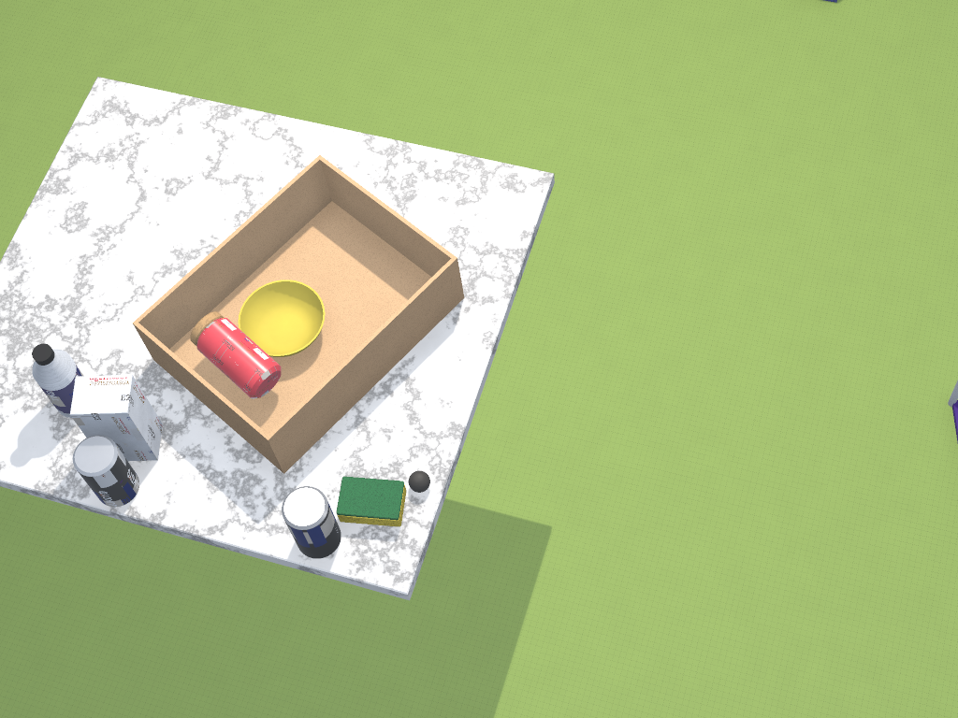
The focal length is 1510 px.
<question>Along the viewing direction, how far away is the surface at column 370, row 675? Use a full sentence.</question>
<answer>The distance from the camera to the surface at column 370, row 675 is 2.98 m.</answer>
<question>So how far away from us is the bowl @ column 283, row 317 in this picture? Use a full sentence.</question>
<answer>From the lens, the bowl @ column 283, row 317 is about 2.40 m away.</answer>
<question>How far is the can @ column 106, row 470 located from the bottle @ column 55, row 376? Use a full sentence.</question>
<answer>The 3D distance between the can @ column 106, row 470 and the bottle @ column 55, row 376 comes to 0.18 m.</answer>
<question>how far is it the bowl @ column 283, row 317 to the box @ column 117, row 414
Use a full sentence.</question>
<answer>Measured point to point, the bowl @ column 283, row 317 and the box @ column 117, row 414 are 0.34 m apart.</answer>
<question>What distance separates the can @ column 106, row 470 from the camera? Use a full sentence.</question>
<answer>From the lens, the can @ column 106, row 470 is about 2.17 m away.</answer>
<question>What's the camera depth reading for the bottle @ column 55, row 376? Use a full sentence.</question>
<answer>The bottle @ column 55, row 376 has a depth from the camera of 2.25 m.</answer>
